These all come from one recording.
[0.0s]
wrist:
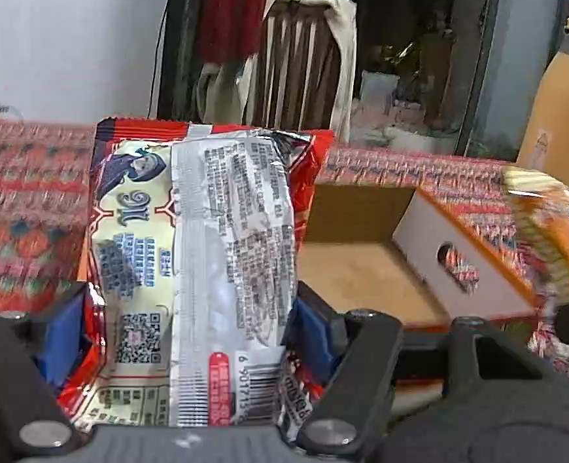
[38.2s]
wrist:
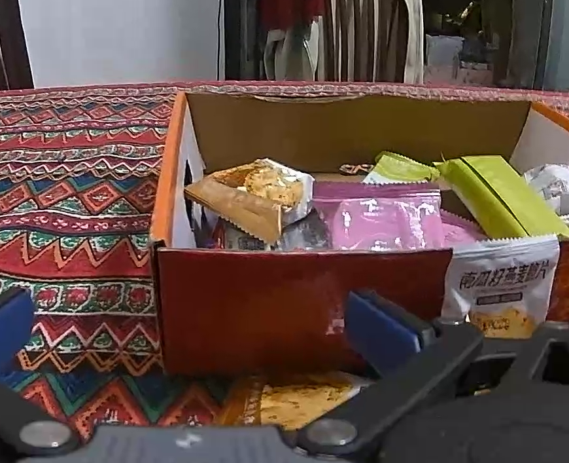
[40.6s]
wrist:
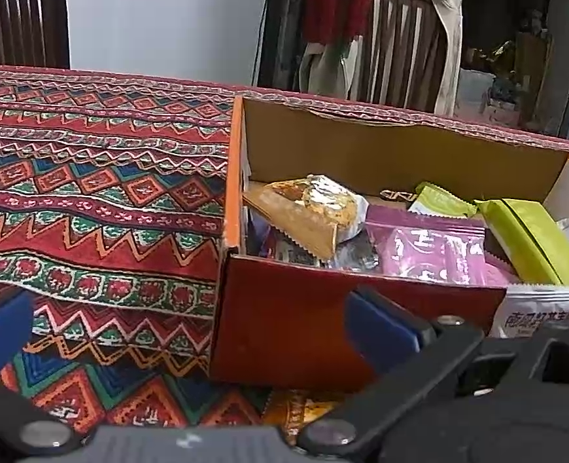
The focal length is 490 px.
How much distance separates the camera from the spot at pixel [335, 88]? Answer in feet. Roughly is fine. About 5 ft from the camera.
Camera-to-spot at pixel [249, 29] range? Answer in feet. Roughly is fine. Maybe 6 ft.
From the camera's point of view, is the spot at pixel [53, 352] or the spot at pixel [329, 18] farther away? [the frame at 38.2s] My answer is the spot at pixel [329, 18].
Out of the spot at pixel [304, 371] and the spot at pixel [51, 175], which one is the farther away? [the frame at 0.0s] The spot at pixel [51, 175] sits farther back.
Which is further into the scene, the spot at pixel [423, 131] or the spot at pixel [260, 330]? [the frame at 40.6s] The spot at pixel [423, 131] is the more distant one.
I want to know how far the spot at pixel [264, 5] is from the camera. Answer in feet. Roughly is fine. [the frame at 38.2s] Somewhere near 5 ft.
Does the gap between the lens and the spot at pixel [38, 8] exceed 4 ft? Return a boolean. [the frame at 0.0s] True
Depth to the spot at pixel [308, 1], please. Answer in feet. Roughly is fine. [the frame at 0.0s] 5 ft.
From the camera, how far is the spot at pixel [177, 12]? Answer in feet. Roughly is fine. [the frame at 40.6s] Approximately 6 ft.
